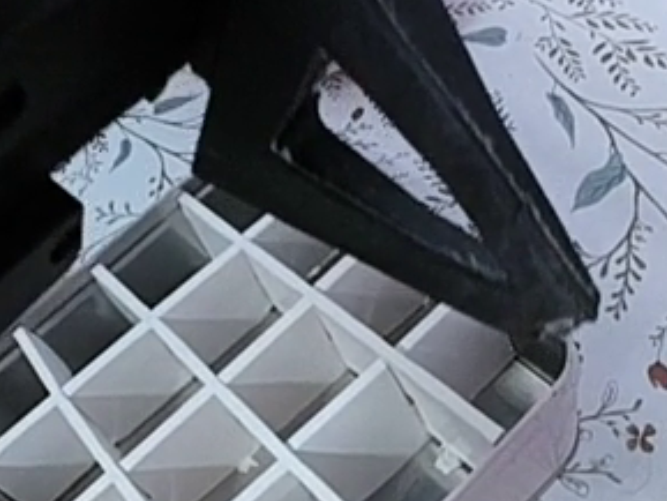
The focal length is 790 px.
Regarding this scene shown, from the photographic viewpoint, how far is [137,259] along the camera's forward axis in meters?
0.317

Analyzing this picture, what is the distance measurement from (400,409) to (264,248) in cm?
8.4

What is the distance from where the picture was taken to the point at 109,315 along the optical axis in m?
0.306

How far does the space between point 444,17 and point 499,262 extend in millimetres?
37

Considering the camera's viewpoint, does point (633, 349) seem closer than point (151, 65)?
No

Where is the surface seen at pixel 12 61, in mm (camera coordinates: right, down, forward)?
(-34, -21, 78)

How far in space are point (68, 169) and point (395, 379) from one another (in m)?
0.288

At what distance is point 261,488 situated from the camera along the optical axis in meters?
0.233

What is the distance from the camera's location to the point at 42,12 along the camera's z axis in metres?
0.078

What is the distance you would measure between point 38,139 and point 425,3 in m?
0.057

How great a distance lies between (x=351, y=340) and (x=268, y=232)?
0.213 feet

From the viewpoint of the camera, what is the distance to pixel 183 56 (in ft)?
0.404

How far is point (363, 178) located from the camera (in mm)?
135

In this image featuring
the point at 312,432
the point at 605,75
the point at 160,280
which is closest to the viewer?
the point at 312,432

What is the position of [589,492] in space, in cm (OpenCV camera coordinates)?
(9.0, 8.2, 25.4)

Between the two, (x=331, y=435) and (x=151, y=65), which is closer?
(x=151, y=65)

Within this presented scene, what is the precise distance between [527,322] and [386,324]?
156 millimetres

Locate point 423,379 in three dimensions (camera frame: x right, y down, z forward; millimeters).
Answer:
(28, 39, 237)

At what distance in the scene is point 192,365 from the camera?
268 millimetres

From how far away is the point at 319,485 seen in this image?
22.9 centimetres

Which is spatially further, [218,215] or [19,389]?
[218,215]

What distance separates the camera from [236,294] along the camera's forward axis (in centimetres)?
29.7

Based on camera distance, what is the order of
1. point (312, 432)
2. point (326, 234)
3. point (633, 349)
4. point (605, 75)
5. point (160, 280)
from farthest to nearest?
point (605, 75)
point (160, 280)
point (633, 349)
point (312, 432)
point (326, 234)
